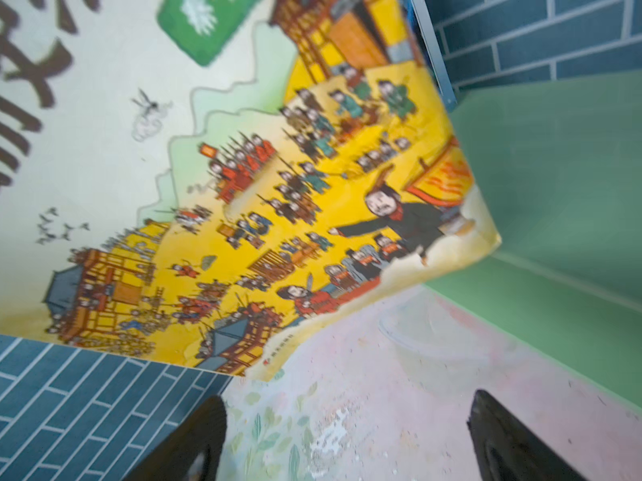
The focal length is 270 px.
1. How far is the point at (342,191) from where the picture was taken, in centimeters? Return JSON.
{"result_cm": 12.6}
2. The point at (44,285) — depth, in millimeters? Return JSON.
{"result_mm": 142}
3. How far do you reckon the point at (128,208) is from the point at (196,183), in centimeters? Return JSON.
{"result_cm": 3.4}
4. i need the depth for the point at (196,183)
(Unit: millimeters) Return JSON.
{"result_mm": 127}
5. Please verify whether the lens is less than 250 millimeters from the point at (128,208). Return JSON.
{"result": true}
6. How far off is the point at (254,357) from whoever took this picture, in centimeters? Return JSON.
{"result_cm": 20.5}
